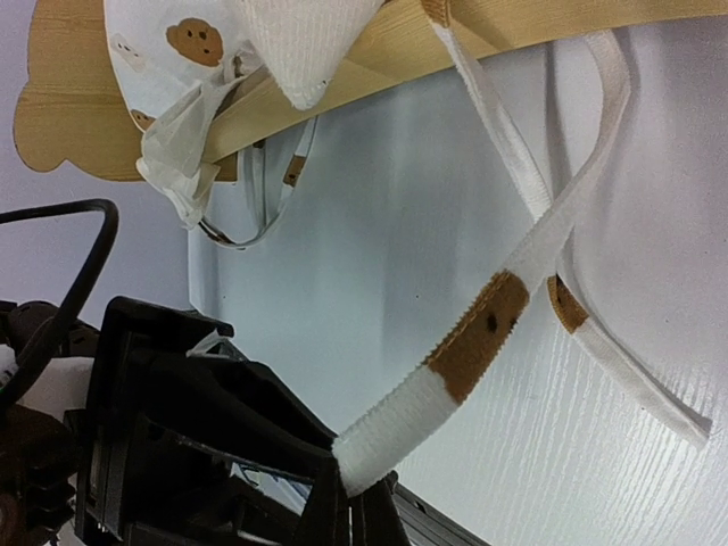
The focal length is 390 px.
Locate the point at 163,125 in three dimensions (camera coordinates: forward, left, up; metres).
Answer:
(0.222, 0.126, 0.097)

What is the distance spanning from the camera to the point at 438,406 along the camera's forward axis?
2.77 inches

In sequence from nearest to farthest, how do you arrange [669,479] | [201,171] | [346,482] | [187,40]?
[346,482] → [669,479] → [187,40] → [201,171]

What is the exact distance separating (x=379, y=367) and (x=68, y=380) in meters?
0.19

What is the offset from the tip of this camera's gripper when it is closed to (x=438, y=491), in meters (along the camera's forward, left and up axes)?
(0.134, -0.055, -0.092)

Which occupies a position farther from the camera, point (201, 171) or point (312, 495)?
point (201, 171)

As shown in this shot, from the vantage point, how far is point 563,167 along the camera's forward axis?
0.502 feet

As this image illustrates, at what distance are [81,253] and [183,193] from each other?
0.38 metres

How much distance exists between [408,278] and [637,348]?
0.14 m

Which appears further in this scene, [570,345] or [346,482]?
[570,345]

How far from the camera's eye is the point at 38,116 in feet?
0.93

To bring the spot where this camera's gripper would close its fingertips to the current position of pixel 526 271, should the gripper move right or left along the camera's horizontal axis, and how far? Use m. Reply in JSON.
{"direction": "right", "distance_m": 0.038}

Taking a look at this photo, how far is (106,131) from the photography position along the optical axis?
336 millimetres

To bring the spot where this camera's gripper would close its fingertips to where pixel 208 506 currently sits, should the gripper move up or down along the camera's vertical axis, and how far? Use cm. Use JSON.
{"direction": "down", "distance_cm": 3.3}

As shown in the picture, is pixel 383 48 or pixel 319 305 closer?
pixel 383 48

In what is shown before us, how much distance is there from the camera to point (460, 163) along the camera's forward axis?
198 millimetres

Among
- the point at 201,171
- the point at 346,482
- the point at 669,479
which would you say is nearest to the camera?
the point at 346,482

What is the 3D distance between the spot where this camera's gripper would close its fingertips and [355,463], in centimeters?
2.6

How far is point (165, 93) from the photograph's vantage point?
0.818ft

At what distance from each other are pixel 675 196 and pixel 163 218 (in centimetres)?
68.2

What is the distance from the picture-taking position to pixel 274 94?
0.581 ft

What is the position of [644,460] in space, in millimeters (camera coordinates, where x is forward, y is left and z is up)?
(127, -127, -82)

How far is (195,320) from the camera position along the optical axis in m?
0.15

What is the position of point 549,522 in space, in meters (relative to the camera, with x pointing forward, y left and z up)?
(0.163, -0.104, -0.133)

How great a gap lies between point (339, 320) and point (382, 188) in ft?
0.35

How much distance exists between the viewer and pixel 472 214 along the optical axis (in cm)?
19.6

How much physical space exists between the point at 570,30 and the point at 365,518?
0.14 metres
